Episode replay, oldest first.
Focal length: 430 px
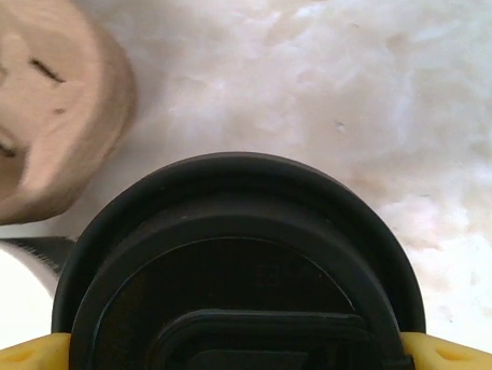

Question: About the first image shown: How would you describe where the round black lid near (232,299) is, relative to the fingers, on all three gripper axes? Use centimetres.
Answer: left: 0.1 centimetres / up: 1.8 centimetres / back: 0.2 centimetres

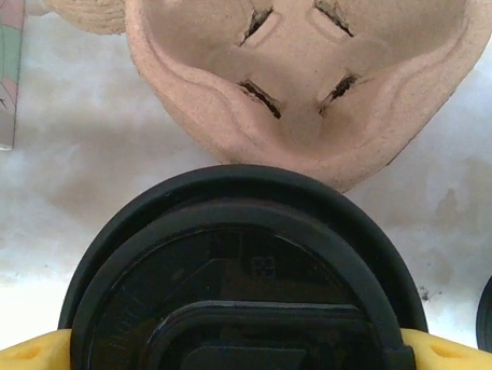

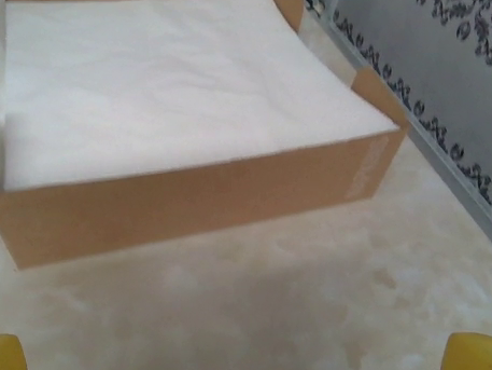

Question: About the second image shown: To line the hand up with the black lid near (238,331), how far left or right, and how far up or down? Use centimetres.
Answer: right: 0.0 centimetres / up: 1.4 centimetres

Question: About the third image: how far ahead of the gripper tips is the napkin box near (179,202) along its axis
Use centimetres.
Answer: 11.7 centimetres

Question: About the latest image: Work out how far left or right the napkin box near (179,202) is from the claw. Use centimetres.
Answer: left: 2.6 centimetres

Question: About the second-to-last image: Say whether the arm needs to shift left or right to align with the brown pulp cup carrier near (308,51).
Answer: right

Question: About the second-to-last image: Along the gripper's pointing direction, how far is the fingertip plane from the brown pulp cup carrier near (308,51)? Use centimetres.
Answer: 11.2 centimetres

